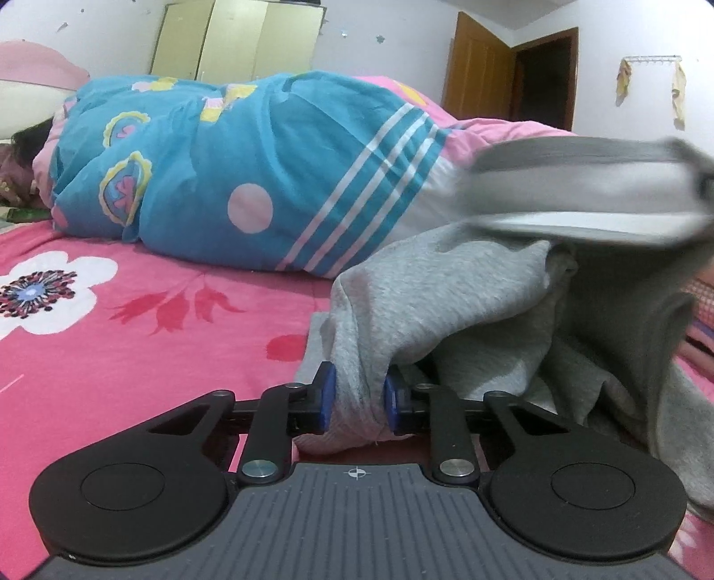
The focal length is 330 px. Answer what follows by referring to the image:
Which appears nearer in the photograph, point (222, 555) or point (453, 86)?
point (222, 555)

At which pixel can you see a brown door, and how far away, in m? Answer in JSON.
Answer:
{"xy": [481, 66], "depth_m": 1.963}

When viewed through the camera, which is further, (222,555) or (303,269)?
(303,269)

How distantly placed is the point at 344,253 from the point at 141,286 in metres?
0.244

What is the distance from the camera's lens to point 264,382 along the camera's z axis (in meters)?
0.228

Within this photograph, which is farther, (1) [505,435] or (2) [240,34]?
(2) [240,34]

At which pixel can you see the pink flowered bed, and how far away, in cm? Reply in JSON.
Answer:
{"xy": [134, 347], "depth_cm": 22.6}

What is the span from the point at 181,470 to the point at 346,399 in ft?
0.250

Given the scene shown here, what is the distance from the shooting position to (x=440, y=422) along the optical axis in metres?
0.081

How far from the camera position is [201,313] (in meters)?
0.302

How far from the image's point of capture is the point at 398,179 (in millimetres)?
343

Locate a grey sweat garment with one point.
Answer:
[447, 304]

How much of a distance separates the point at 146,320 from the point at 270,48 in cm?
206.4

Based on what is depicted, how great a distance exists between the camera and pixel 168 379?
0.206 meters

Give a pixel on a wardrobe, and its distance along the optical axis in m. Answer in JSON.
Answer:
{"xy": [236, 39], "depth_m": 1.504}

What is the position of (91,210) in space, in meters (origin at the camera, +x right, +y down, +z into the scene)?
(-0.422, -0.130, 0.388)

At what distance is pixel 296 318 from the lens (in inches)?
12.87

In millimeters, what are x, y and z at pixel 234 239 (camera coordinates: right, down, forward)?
(-150, -64, 378)

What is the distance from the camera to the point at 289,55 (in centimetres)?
165.9

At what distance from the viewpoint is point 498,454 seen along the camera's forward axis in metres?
0.075

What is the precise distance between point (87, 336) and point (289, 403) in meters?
0.250
